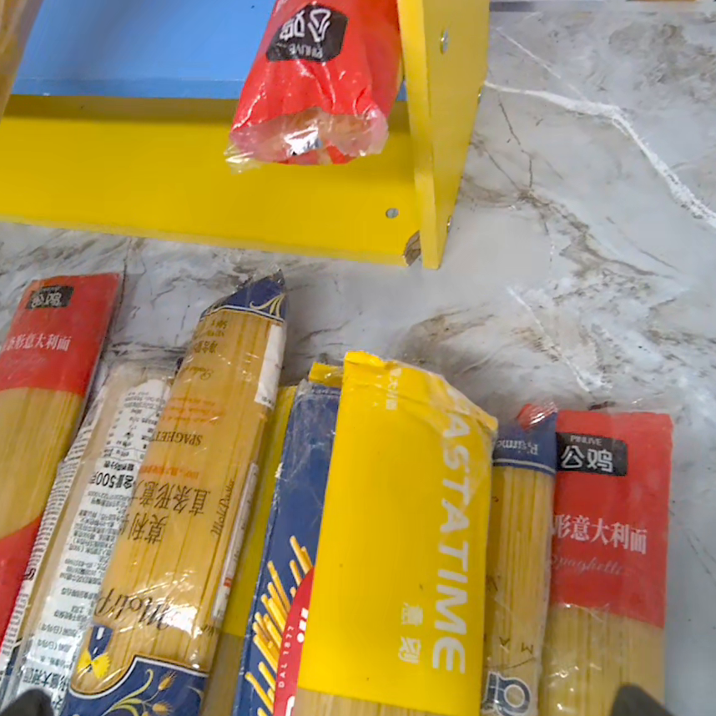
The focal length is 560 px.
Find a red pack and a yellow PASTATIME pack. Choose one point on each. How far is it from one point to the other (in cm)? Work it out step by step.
Red pack: pixel (614, 451), depth ≈ 29.7 cm
Yellow PASTATIME pack: pixel (397, 591), depth ≈ 24.6 cm
Offset in the image plane ≈ 13.1 cm
Depth offset = 29.7 − 24.6 = 5.1 cm
Total distance = √(offset in the image plane² + depth offset²) = √(13.1² + 5.1²) = 14.1 cm
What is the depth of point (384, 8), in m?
0.26
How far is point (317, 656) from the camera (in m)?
0.24
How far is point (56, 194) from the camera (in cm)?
52.2
